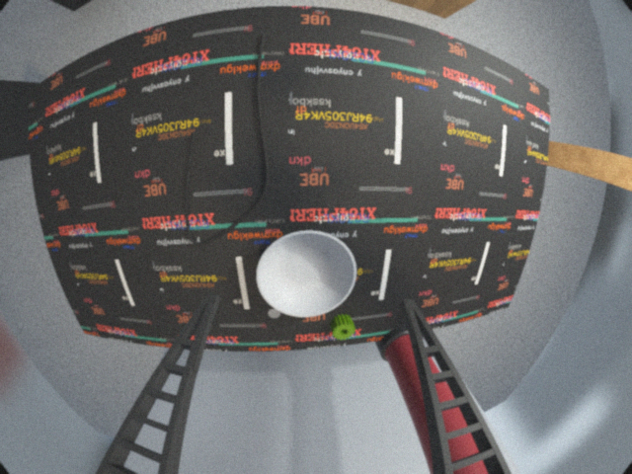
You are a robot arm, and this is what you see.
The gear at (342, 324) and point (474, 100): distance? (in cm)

40.9 cm

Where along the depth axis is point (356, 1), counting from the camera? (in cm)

84.0 cm

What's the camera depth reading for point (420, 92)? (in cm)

26.4 cm

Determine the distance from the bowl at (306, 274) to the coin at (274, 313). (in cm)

8.7 cm

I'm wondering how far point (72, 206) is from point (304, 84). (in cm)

40.7 cm

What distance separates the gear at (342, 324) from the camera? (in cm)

35.5 cm

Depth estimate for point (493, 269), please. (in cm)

39.7 cm

